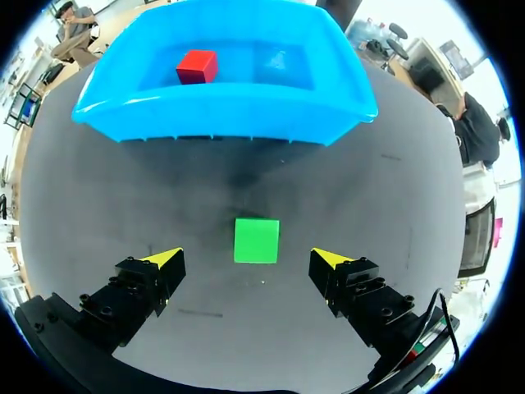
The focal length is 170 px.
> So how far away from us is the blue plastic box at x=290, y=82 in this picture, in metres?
0.155
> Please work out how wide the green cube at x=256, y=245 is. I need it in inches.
1.1
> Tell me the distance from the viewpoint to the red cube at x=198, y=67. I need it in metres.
0.119
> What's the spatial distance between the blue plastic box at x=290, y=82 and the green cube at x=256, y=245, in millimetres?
162
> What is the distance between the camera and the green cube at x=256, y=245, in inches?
4.3
